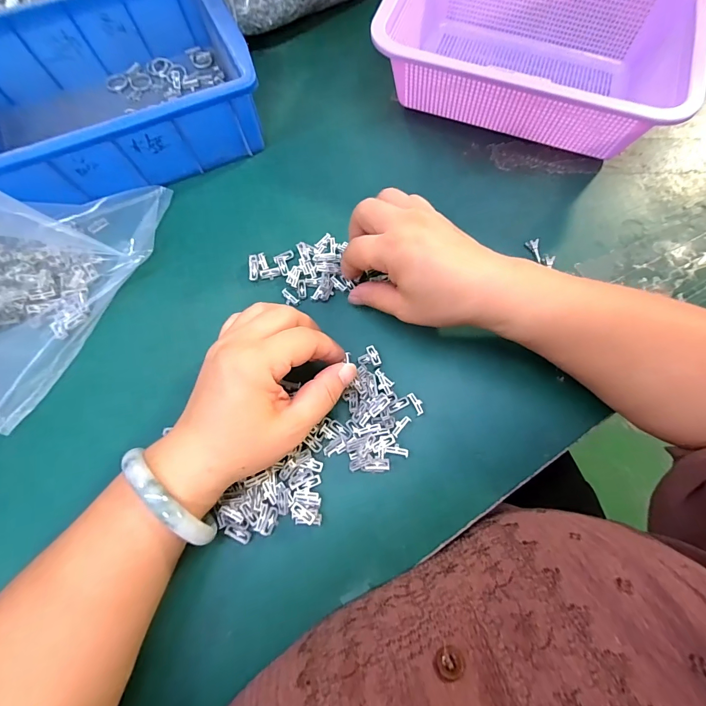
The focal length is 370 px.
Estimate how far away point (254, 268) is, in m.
0.298
